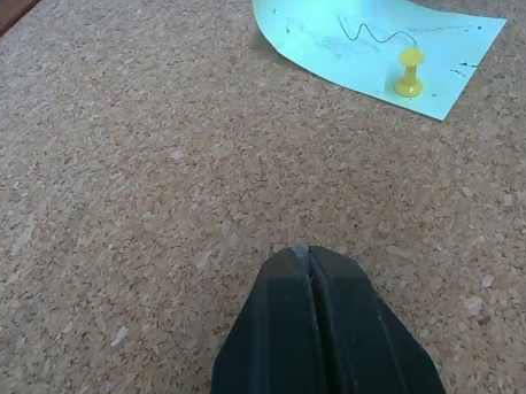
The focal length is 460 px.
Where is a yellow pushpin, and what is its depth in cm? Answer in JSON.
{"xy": [408, 86], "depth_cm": 13.3}
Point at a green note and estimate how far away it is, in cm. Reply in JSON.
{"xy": [341, 26], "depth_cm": 15.5}
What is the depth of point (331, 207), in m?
0.115
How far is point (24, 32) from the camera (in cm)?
17.2
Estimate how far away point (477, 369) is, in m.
0.090
